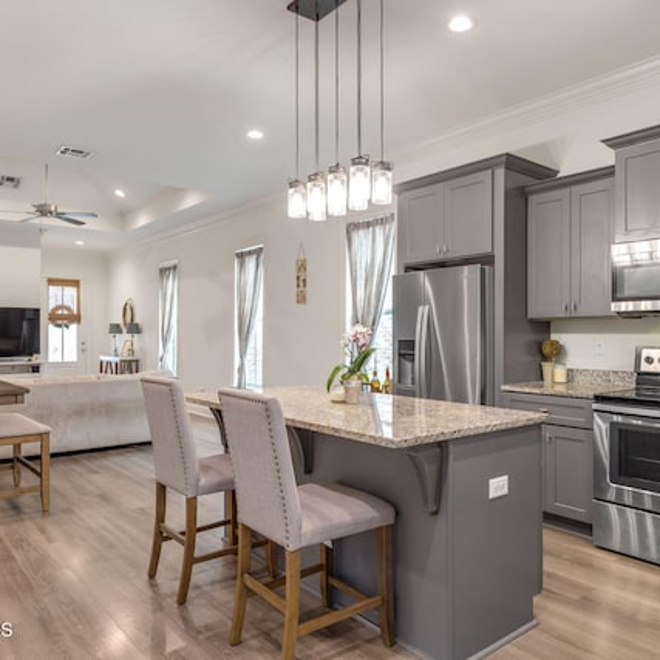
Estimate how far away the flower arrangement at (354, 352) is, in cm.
287.7
